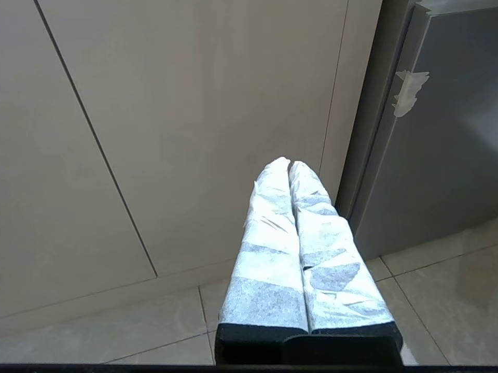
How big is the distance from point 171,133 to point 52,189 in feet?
0.76

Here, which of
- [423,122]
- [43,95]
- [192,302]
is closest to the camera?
[43,95]

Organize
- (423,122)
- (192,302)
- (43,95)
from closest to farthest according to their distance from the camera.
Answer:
(43,95)
(423,122)
(192,302)

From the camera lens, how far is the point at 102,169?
60.9 cm

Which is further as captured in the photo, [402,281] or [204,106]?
[402,281]

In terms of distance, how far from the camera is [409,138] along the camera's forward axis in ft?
2.29

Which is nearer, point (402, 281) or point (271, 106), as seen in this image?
point (271, 106)

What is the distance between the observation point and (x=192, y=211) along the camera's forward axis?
76.4 centimetres

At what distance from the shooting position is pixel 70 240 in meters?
0.70

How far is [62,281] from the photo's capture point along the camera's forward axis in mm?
788

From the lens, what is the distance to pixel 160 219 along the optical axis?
2.461 feet

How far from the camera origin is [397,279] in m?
1.07

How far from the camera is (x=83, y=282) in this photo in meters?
0.82

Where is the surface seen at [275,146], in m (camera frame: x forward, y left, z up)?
(0.678, -0.050, 0.080)

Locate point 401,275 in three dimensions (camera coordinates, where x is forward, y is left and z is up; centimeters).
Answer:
(108.7, -49.4, -29.1)

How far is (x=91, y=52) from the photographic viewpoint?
46.9cm

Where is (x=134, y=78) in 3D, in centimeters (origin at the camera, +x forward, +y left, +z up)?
(51.2, 17.1, 16.1)

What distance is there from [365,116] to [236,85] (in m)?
0.32

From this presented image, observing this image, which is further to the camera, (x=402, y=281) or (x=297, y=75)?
(x=402, y=281)

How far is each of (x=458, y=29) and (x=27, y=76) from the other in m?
0.64

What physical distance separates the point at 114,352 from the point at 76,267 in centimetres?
29.6

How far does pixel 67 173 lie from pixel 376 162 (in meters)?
0.62

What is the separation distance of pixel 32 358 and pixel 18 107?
0.74 meters
